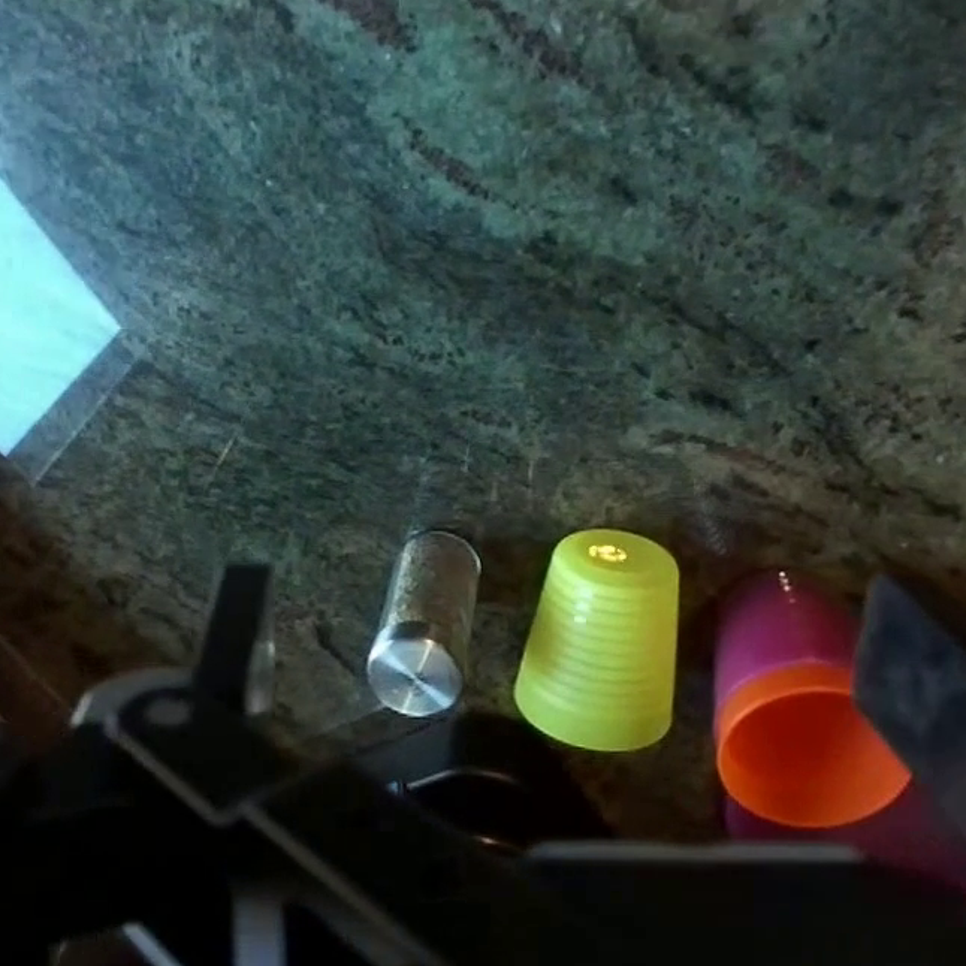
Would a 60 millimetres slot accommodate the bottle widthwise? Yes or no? yes
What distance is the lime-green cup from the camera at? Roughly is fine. ~496 millimetres
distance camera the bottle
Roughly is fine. ~495 millimetres
